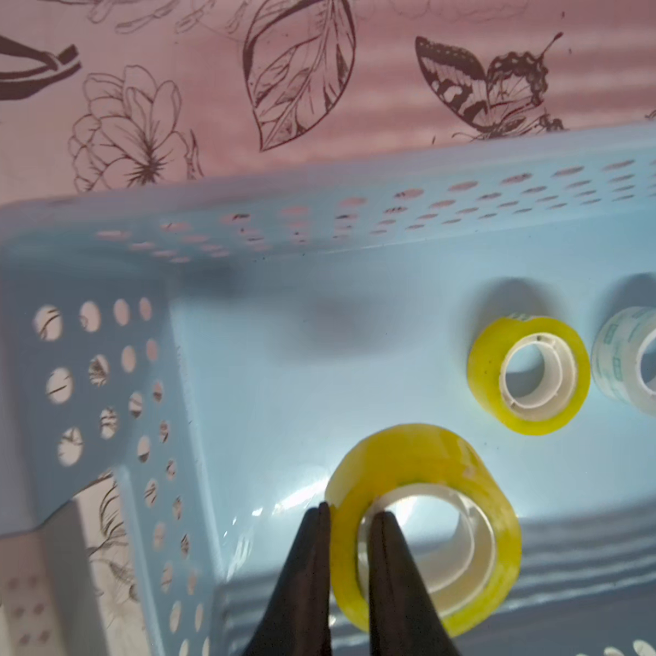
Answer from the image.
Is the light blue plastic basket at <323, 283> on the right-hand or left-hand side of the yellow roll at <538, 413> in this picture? left
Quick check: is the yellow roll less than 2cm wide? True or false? false
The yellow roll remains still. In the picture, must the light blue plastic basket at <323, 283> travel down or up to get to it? down
